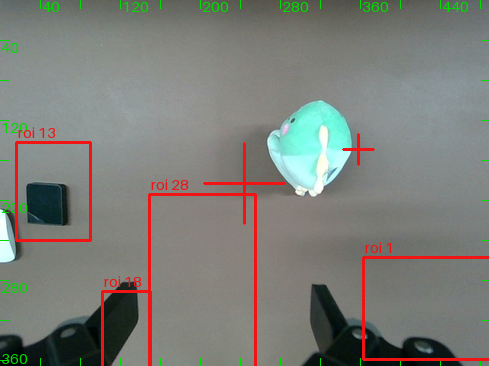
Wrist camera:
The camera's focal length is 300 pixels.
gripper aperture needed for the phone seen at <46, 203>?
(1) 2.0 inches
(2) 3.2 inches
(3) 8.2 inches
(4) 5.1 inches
(2) 3.2 inches
